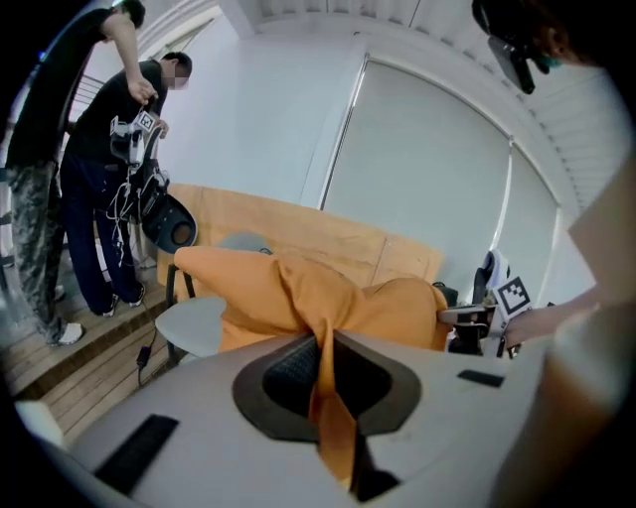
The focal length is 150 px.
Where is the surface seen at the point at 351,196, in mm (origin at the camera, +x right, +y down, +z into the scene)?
(219, -400, 1003)

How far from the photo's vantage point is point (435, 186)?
931mm

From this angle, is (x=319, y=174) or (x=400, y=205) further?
(x=400, y=205)

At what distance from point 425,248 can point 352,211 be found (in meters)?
0.539

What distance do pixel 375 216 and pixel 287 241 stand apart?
2.088ft

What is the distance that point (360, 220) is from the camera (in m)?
1.030

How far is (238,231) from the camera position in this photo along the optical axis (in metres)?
0.838

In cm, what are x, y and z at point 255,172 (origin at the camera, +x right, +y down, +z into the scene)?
(-40.1, -51.2, 82.7)

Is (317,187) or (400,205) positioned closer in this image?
(317,187)

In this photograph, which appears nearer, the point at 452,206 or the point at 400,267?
the point at 400,267

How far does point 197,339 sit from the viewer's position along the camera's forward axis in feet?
1.368

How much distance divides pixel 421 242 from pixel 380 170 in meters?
0.632

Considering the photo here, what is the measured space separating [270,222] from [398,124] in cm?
120.2

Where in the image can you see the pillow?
(299, 298)

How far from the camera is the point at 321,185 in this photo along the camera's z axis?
0.828 metres

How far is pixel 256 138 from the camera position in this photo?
2.575 feet

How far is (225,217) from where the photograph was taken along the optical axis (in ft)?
2.723

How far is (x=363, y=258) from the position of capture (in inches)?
32.51
